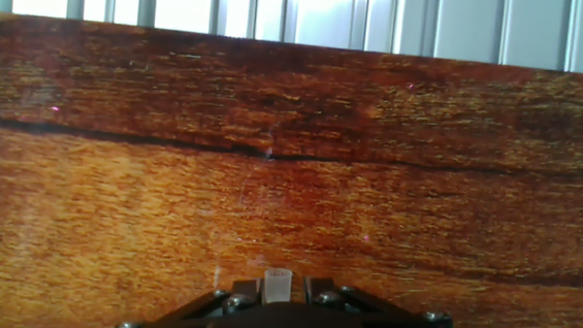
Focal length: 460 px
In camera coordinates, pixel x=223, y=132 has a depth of 26.7 centimeters.
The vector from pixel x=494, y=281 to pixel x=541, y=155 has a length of 7.8 centimeters.
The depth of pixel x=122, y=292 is 27.1 centimeters.
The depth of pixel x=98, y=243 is 26.9 centimeters.
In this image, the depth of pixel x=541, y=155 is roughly 27.0 centimeters.
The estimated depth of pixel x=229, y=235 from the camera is 27.0 centimeters.
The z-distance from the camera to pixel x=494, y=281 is 27.4 centimeters.
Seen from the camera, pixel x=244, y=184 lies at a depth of 26.9 centimeters.
